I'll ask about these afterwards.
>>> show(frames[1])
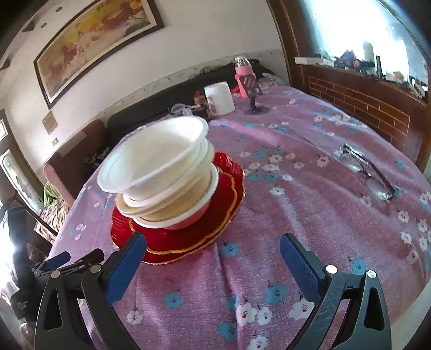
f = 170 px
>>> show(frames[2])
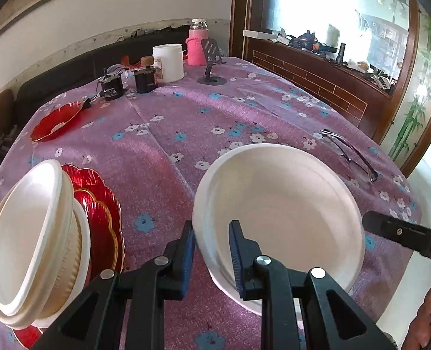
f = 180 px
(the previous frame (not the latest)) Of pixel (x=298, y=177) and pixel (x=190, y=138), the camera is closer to pixel (x=190, y=138).
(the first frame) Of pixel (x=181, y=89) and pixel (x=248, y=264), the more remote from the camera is pixel (x=181, y=89).
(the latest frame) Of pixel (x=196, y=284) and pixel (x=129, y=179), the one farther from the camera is pixel (x=129, y=179).
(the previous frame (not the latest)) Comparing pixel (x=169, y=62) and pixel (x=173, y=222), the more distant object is pixel (x=169, y=62).
